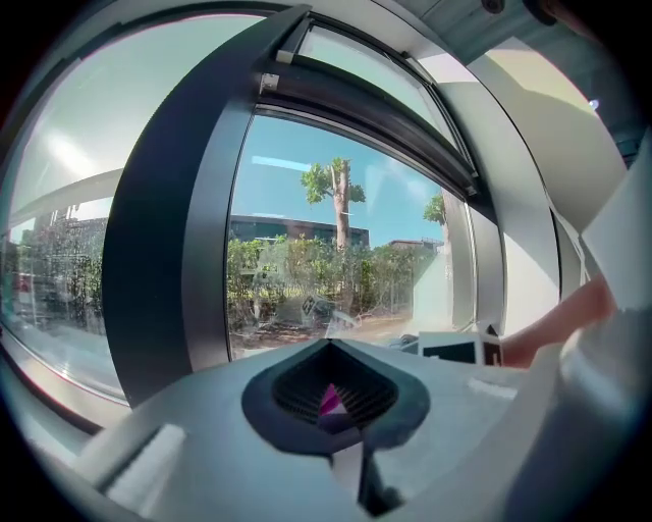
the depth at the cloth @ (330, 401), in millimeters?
170 millimeters

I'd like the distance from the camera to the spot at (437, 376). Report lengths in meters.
0.050 meters

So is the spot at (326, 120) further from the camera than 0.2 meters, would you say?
yes

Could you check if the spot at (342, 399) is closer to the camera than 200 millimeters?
yes

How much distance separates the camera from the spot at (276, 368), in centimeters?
6.5 centimeters

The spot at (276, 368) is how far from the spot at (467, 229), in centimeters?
84.9 centimeters

